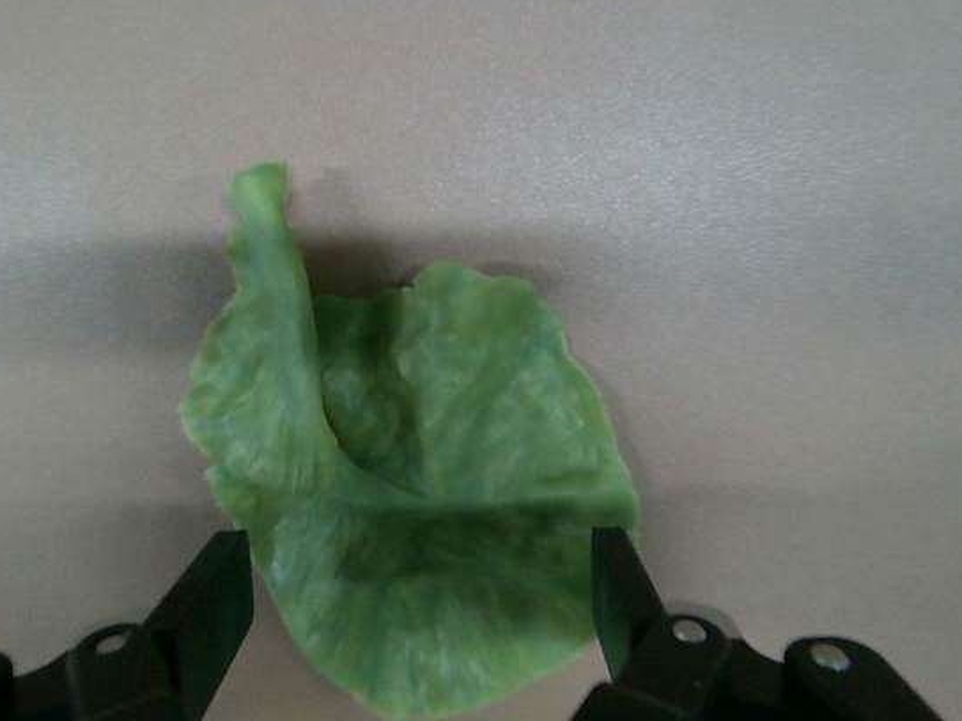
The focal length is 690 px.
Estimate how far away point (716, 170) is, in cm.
16.6
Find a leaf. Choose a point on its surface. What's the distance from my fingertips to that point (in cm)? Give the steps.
Where the fingertips would meet: at (421, 548), depth ≈ 16.4 cm
Leaf: at (410, 441), depth ≈ 16.3 cm
Forward = object depth - fingertip depth = 16.3 - 16.4 = -0.1 cm
Right of the fingertips ≈ -0.3 cm
Down from the fingertips ≈ -2.6 cm
Distance = √(forward² + right² + down²) = √((-0.1)² + (-0.3)² + (-2.6)²) = 2.6 cm
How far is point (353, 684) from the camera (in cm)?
16.3
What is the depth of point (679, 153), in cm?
16.6
